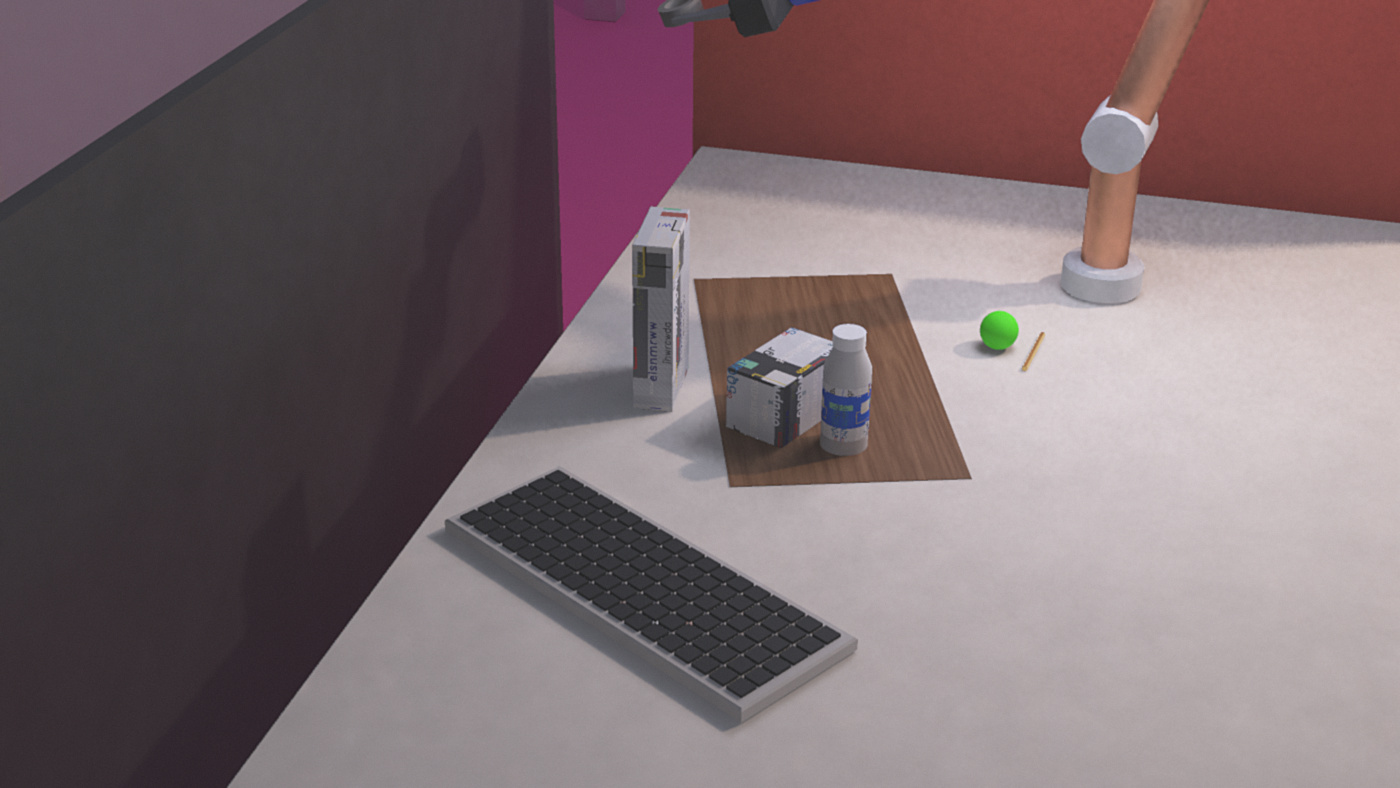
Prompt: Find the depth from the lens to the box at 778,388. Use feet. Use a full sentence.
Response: Seen from the camera, the box at 778,388 lies at a depth of 5.6 feet.

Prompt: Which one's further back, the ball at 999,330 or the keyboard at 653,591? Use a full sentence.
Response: Between the ball at 999,330 and the keyboard at 653,591, the greater distance from the camera belongs to the ball.

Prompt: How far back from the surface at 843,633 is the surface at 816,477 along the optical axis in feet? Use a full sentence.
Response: Measured from the camera, the surface at 816,477 sits behind the surface at 843,633 by 0.7 feet.

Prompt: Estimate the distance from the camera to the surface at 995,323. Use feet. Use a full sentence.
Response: In this image, the depth of the surface at 995,323 is roughly 6.2 feet.

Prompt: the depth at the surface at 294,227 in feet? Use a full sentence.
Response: Relative to the camera, the surface at 294,227 sits at a depth of 5.8 feet.

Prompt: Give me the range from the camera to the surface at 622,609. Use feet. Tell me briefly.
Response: The depth at the surface at 622,609 is 4.9 feet.

